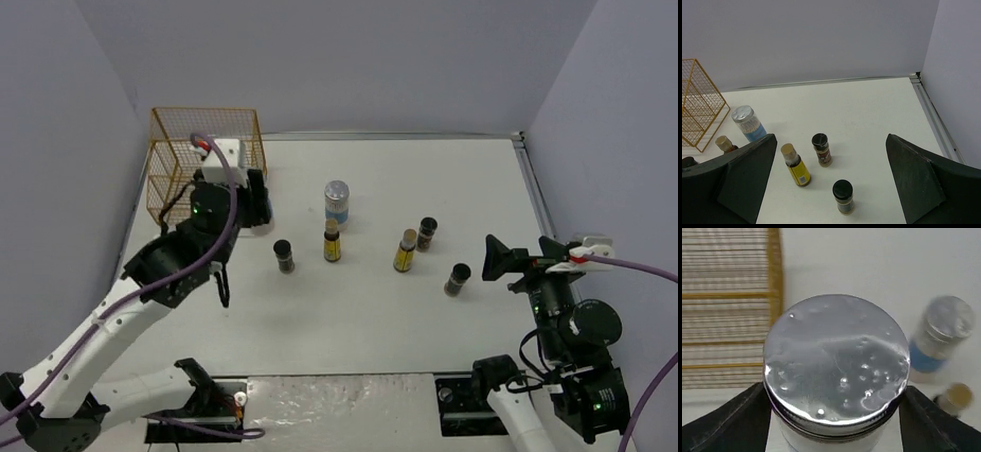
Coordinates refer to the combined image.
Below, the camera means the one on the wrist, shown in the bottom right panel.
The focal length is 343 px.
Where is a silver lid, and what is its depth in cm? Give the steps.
Location: (837, 363)
Endpoints: (764, 365), (908, 365)
Apparent span = 908 − 764 = 144 px
Real span ≈ 5.4 cm
Distance from the camera = focal length × real span / apparent span = 343 × 5.4 / 144 = 12.9 cm
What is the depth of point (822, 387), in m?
0.12
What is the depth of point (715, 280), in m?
0.57
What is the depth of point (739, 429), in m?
0.10
